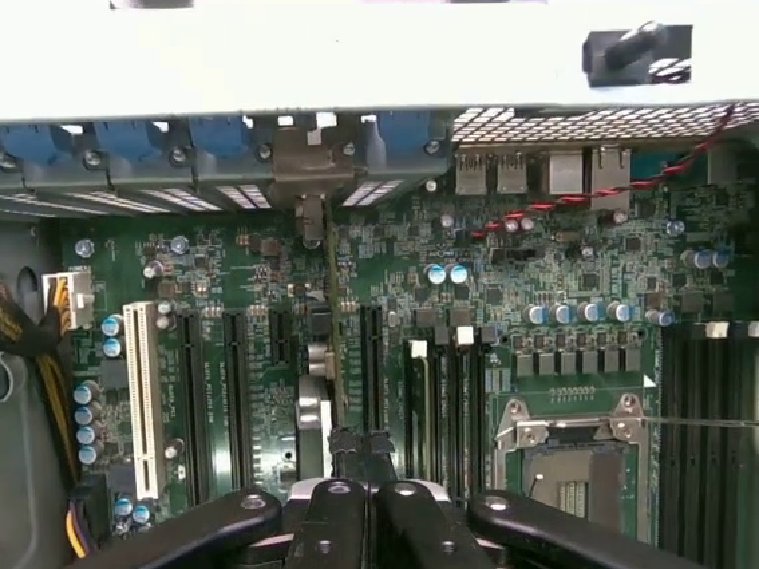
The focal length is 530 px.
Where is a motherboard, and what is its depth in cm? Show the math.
Location: (498, 348)
Opposite edges: (71, 346), (688, 352)
Span in the image = √((688 − 71)² + (352 − 346)²) = 617 px
Actual span ≈ 28.6 cm
Depth = focal length × actual span / span in the image = 530 × 28.6 / 617 = 24.6 cm
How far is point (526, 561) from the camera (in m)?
0.095
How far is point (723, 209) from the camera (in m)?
0.247
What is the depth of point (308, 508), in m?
0.100
